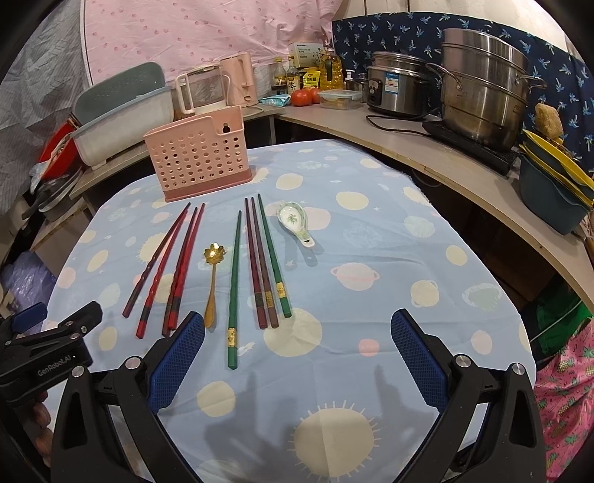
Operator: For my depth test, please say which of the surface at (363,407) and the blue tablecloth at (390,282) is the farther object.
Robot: It's the blue tablecloth at (390,282).
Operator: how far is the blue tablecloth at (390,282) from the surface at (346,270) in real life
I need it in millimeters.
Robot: I'd say 52 mm.
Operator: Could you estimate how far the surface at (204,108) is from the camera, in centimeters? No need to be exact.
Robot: Looks like 68 cm.
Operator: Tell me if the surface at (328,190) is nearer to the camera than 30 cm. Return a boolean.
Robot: False
